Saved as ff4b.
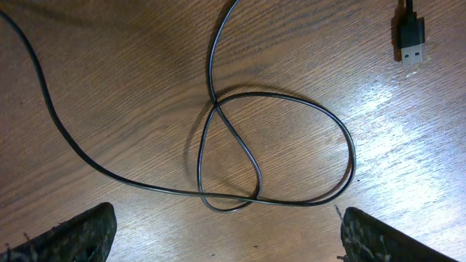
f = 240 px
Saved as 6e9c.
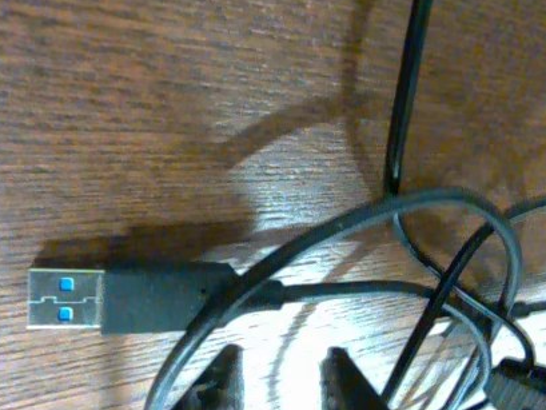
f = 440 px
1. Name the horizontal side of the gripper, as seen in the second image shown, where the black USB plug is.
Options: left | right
left
